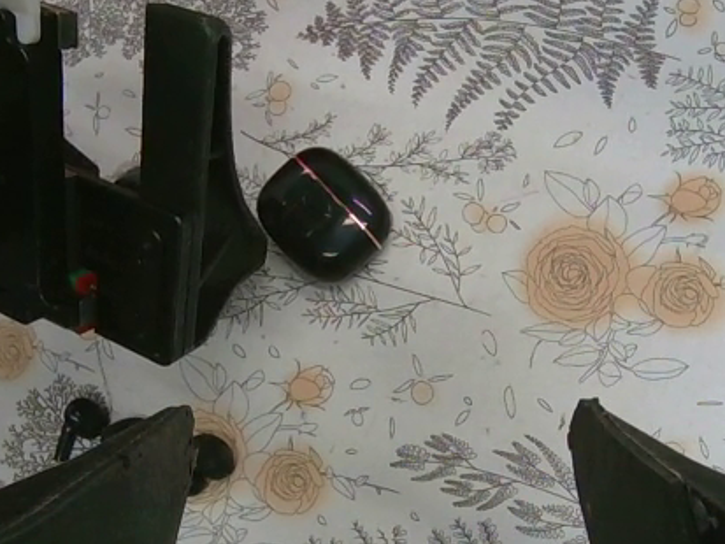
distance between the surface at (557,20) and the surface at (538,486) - 19.6 cm
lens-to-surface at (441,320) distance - 28.0 cm
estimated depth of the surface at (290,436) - 28.1 cm
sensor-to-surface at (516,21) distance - 30.5 cm
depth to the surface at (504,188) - 28.8 cm
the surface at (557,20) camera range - 30.2 cm
